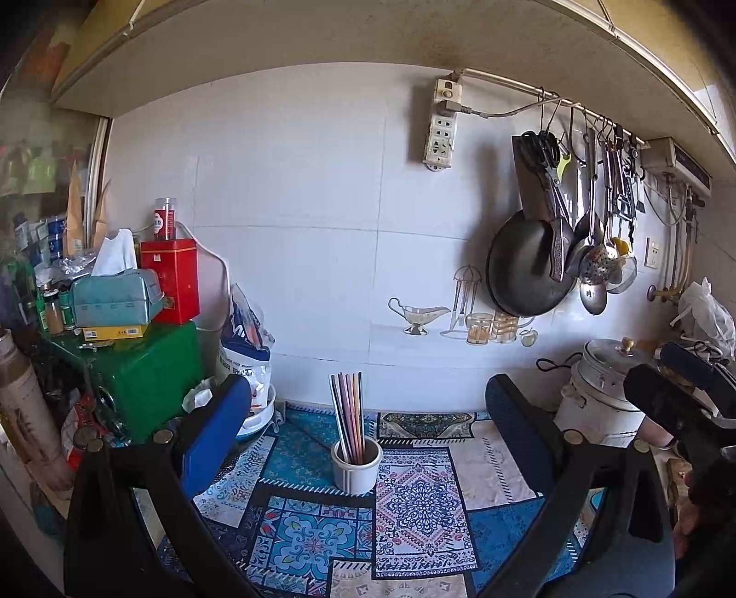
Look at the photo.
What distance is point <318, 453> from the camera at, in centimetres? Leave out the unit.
55.4
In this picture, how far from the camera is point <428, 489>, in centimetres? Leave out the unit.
46.6
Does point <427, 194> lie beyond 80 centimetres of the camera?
No
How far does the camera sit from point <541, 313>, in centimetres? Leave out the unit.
54.9
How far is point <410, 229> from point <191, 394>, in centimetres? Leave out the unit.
59.4
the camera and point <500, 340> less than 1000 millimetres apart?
Yes
